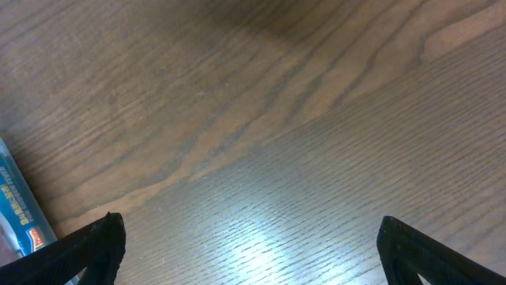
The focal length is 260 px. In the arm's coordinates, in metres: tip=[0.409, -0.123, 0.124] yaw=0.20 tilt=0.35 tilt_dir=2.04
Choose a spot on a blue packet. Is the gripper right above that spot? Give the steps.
Blue packet: at (27, 233)
Spot straight below the gripper: (266, 167)
Gap right in the picture ~ -0.221 m
Gap up in the picture ~ -0.066 m
Picture right, in the arm's axes = (cos(yaw), sin(yaw)) = (cos(0.20), sin(0.20)) = (0.980, 0.199)
Picture up, in the arm's axes = (-sin(yaw), cos(yaw)) = (-0.199, 0.980)
Move = gap right * picture right + gap up * picture up = -0.221 * (0.980, 0.199) + (-0.066) * (-0.199, 0.980) = (-0.203, -0.109) m
Goal = tip + move = (0.409, -0.123) + (-0.203, -0.109) = (0.206, -0.232) m
Distance to move = sqrt((-0.203)**2 + (-0.109)**2) = 0.230 m
Lined up (within 0.02 m)? 0.230 >= 0.02, so no
